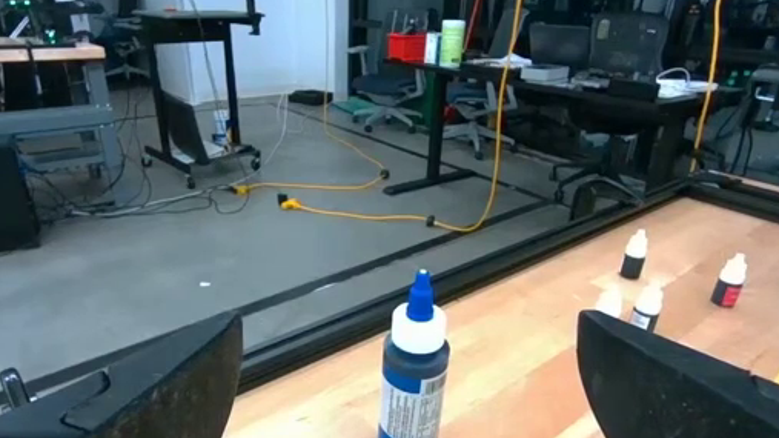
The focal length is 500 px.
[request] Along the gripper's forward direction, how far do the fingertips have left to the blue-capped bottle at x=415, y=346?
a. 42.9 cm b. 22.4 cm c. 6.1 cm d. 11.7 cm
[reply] d
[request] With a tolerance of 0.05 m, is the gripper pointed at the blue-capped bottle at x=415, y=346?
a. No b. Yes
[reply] a
